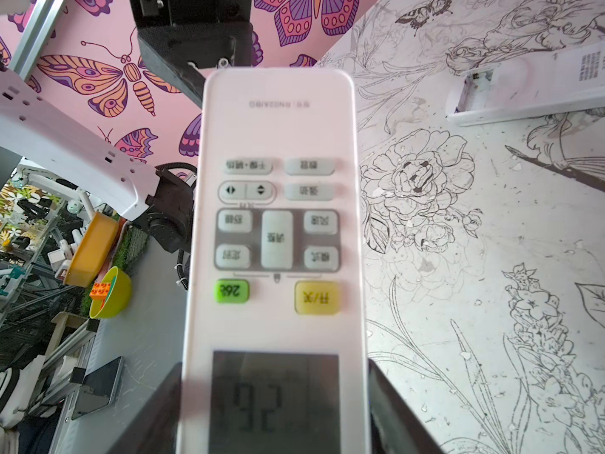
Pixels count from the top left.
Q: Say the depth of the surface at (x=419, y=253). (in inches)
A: 11
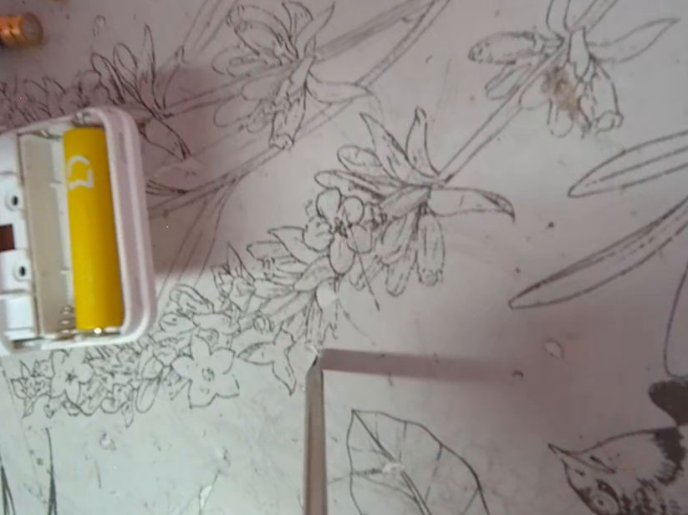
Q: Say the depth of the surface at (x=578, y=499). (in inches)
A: 5
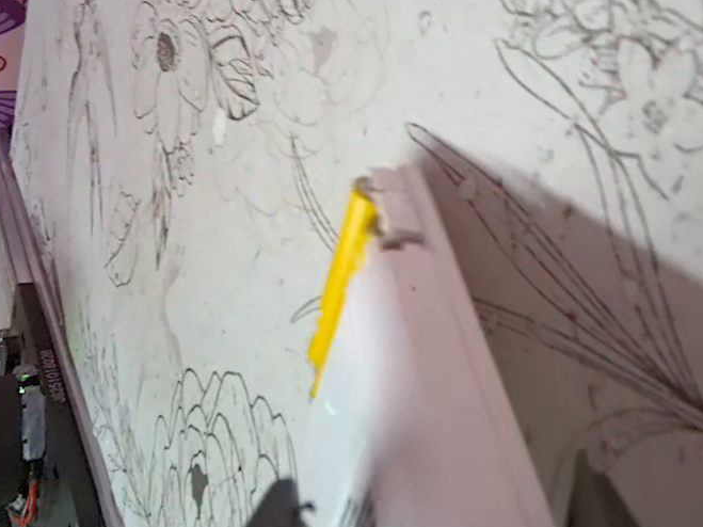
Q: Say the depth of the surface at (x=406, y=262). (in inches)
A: 5
